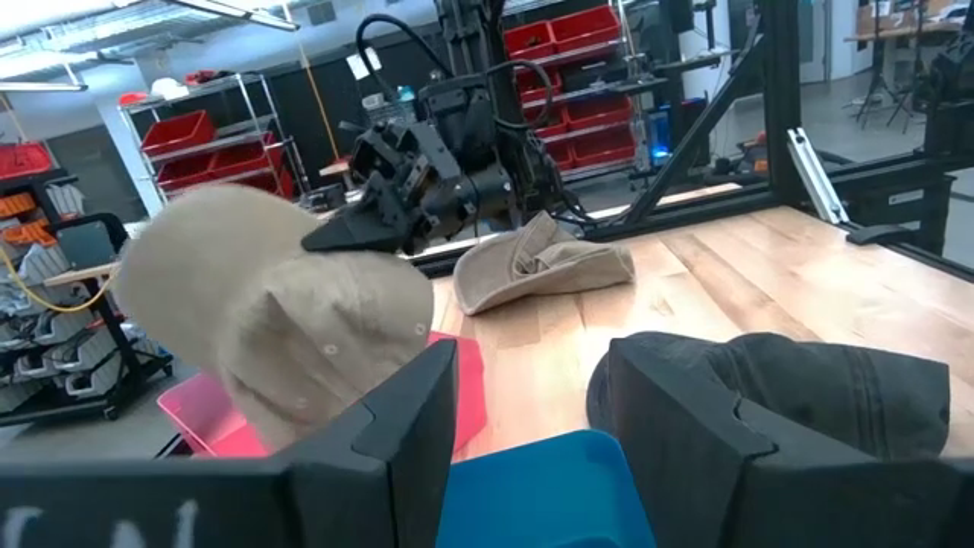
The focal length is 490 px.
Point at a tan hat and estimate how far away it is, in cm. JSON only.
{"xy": [533, 261], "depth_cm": 64.3}
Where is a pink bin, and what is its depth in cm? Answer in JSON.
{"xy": [198, 396], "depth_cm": 46.4}
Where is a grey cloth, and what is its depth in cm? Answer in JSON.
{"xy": [863, 395], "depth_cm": 28.2}
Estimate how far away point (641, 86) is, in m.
3.421
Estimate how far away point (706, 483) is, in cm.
6.7
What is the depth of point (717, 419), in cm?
6.7
